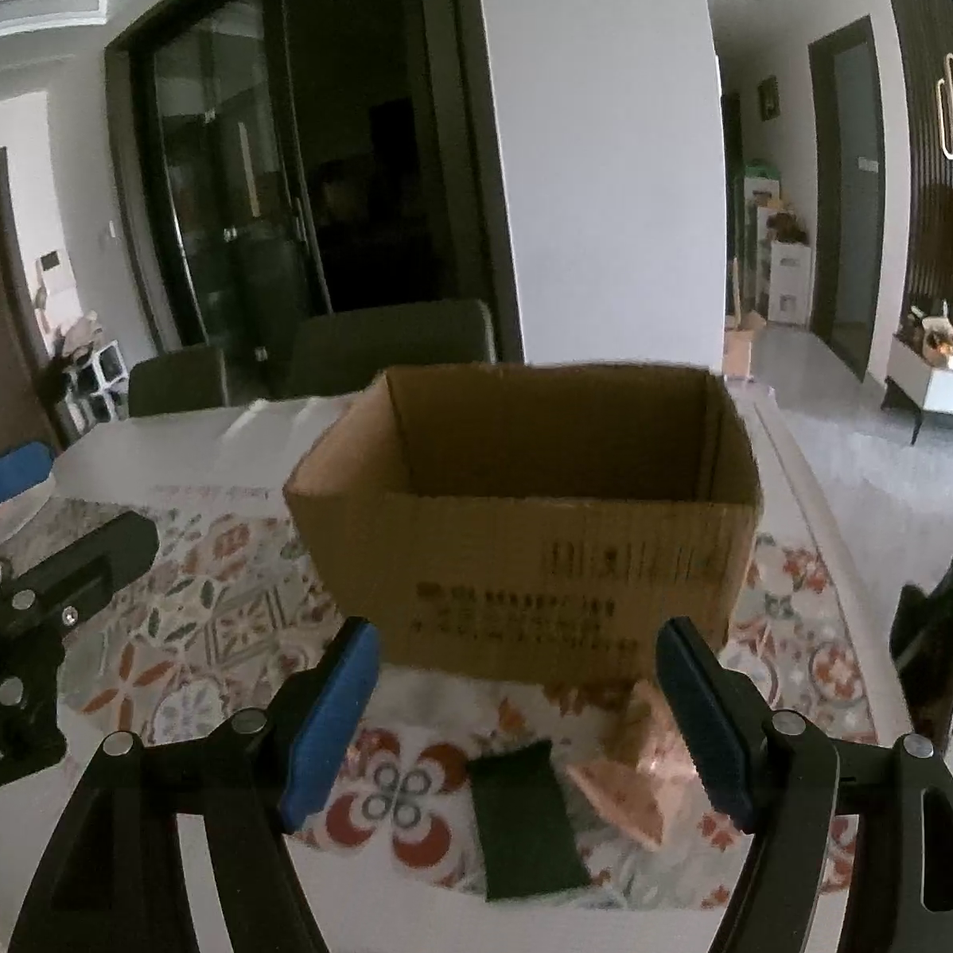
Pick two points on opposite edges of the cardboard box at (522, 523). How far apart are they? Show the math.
Real size ~ 20.0 cm
Edge pixels: (522, 680), (523, 367)
Apparent size = sqrt((523 - 522)**2 + (680 - 367)**2) = 313 px
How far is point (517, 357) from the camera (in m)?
1.426
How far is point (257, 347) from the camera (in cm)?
168.5
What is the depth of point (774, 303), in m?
2.898
